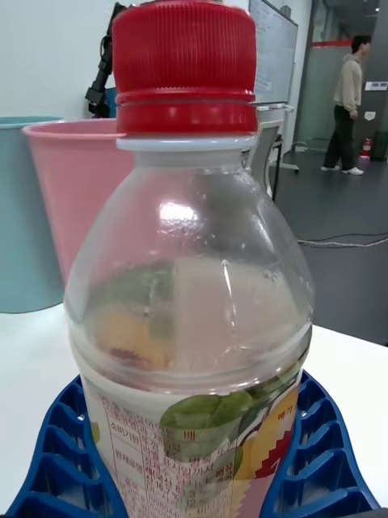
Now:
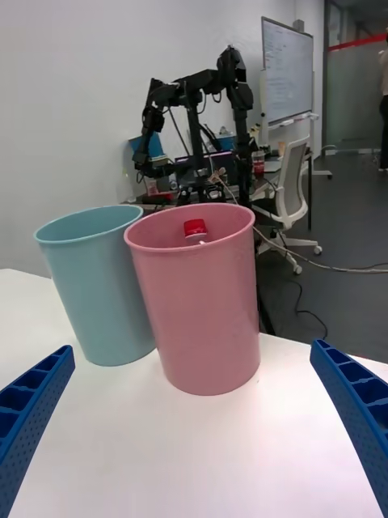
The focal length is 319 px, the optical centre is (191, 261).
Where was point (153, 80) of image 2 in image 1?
[117, 5]
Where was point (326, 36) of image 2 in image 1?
[311, 29]
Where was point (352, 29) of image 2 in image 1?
[336, 28]
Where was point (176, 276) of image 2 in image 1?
[85, 179]
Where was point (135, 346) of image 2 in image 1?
[44, 289]
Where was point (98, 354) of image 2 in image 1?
out of view
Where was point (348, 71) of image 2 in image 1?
[327, 70]
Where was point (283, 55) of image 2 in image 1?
[266, 37]
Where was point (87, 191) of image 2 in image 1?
hidden
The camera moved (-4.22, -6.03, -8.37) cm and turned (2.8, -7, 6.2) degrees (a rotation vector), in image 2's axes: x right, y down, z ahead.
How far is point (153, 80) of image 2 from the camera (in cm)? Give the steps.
In image 1: (117, 5)
Lens distortion: too large to triangulate
Depth by eye: about 97.9 cm
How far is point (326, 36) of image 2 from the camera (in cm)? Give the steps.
In image 1: (311, 29)
Lens distortion: too large to triangulate
Depth by eye: about 546.3 cm
